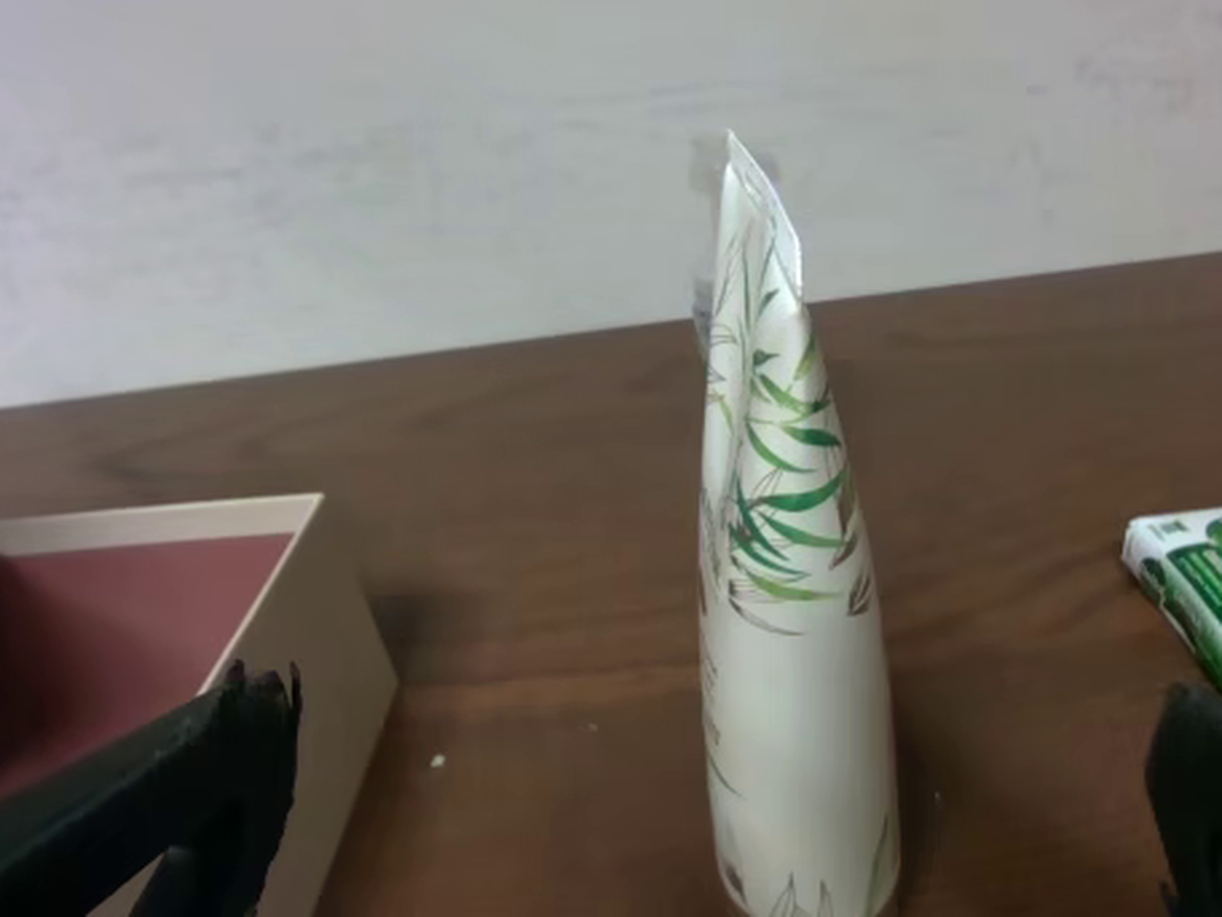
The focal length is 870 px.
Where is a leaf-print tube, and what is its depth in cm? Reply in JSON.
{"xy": [794, 687], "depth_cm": 17.9}
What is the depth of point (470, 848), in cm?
27.4
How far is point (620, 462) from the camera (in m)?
0.46
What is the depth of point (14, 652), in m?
0.32
